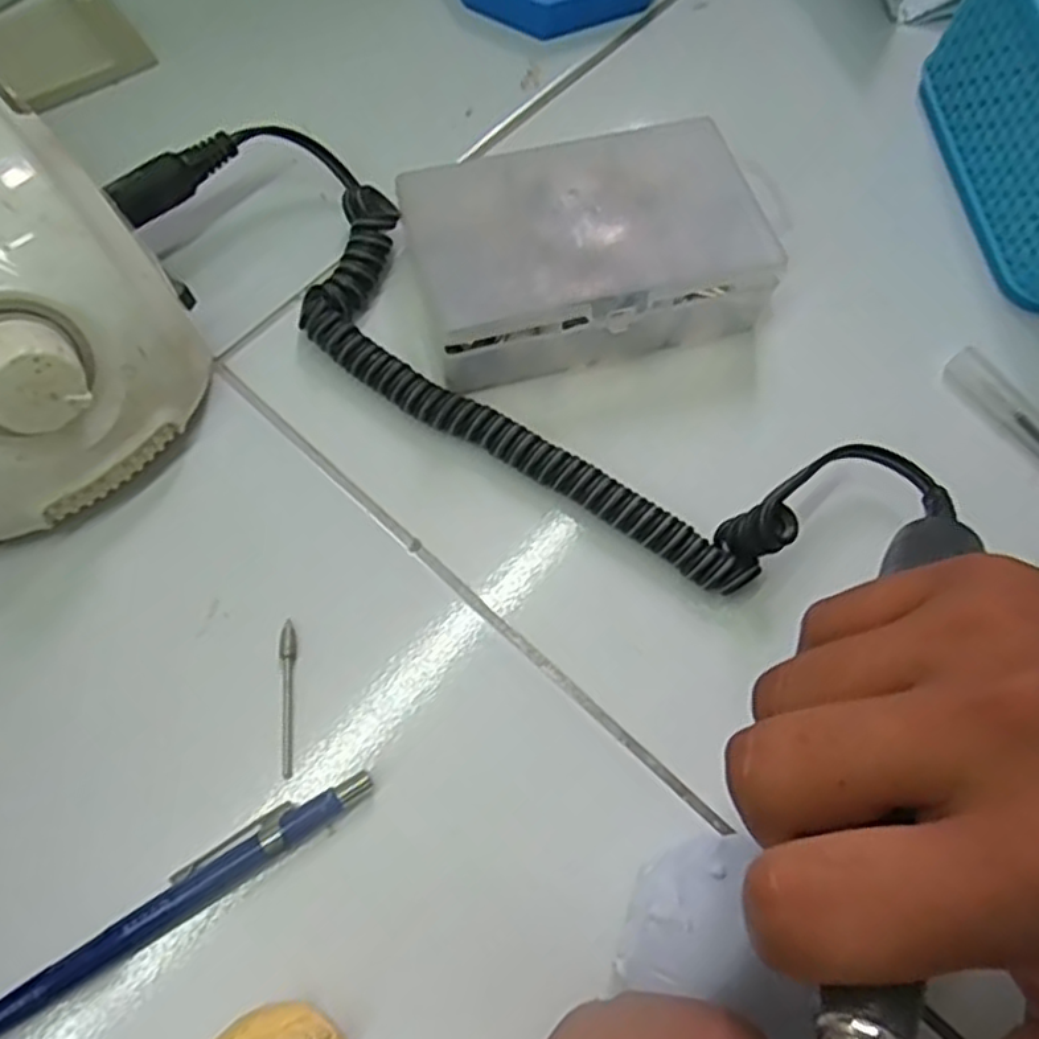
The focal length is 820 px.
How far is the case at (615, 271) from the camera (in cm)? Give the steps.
Endpoints: (419, 286), (763, 212)
True size ≈ 12.2 cm
Size in the image = √((763 - 419)² + (286 - 212)²) = 352 px
Depth = focal length · true size / size in the image = 820 · 12.2 / 352 = 28.4 cm
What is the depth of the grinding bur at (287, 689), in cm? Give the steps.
Endpoints: (287, 619), (287, 780)
True size ≈ 4.8 cm
Size in the image = 780 - 619 = 161 px
Depth = focal length · true size / size in the image = 820 · 4.8 / 161 = 24.4 cm
